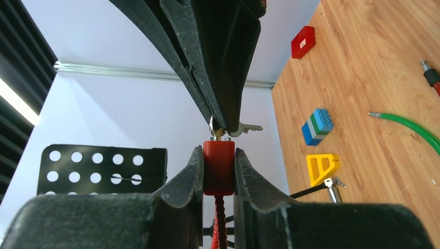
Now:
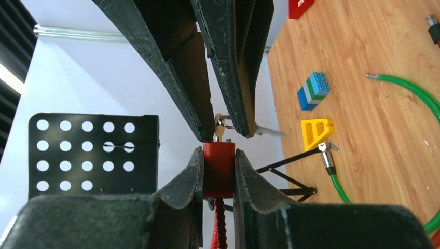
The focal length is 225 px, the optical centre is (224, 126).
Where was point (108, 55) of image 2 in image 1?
[120, 89]
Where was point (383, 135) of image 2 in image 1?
[389, 172]
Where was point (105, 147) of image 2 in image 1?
[112, 179]
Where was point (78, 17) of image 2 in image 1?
[96, 54]
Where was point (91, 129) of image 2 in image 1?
[100, 161]
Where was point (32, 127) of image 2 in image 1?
[45, 158]
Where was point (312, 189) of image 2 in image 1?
hidden
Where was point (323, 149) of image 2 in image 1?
[329, 185]
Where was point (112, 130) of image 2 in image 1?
[121, 162]
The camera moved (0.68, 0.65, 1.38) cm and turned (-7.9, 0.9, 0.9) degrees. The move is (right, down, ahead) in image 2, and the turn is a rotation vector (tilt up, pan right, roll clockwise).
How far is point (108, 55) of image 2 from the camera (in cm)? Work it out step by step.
Match in image 1: (120, 89)
Lens distortion: small
Without the rotation = (120, 89) rotated by (7.9, -0.9, -0.9) degrees = (111, 58)
Shift in x = 111 - 108 = 3 px, too small to triangulate
Depth by eye ≈ 89.3 cm
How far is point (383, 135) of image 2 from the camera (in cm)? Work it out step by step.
Match in image 1: (389, 172)
Lens distortion: small
Without the rotation = (389, 172) rotated by (7.9, -0.9, -0.9) degrees = (381, 138)
Shift in y = 138 - 135 = 3 px, too small to triangulate
Depth by eye ≈ 42.1 cm
